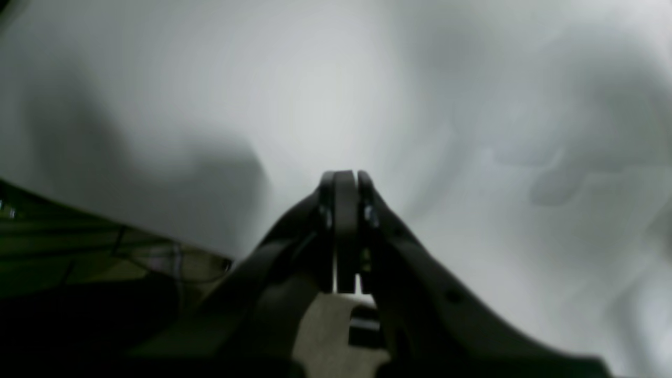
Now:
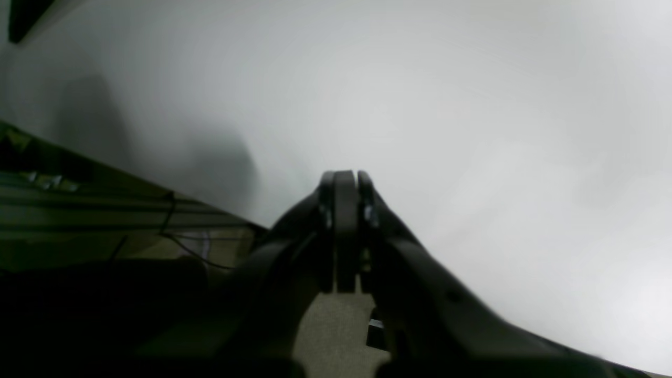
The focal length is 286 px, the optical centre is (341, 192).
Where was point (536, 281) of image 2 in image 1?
[478, 282]
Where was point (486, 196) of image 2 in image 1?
[423, 196]
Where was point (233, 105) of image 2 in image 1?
[158, 116]
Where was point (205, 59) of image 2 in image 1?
[125, 67]
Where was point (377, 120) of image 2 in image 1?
[308, 123]
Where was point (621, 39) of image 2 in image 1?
[548, 23]
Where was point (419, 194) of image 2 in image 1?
hidden
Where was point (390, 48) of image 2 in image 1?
[317, 44]
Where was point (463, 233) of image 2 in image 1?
hidden
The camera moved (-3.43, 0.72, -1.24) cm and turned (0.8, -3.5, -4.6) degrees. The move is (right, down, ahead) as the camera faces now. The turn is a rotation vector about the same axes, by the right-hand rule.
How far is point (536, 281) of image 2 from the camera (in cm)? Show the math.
Same point in image 1: (478, 282)
Lens distortion: small
Without the rotation = (478, 282) rotated by (-0.8, 3.5, 4.6) degrees = (493, 301)
Shift in x = 493 - 536 = -43 px
Pixels from centre = 493 - 341 = 152 px
Depth = (focal length * move right - pixels from centre * move ahead) / shift = (286 * (-3.43) - 152 * (-1.24)) / (-43) = (-980.98 - (-188.48)) / (-43) = -792.5 / (-43) = 18.4 cm
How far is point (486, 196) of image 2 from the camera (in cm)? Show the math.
Same point in image 1: (423, 196)
Lens distortion: small
Without the rotation = (423, 196) rotated by (-0.8, 3.5, 4.6) degrees = (442, 208)
Shift in x = 442 - 486 = -44 px
Pixels from centre = 442 - 341 = 101 px
Depth = (focal length * move right - pixels from centre * move ahead) / shift = (286 * (-3.43) - 101 * (-1.24)) / (-44) = (-980.98 - (-125.24)) / (-44) = -855.74 / (-44) = 19.4 cm
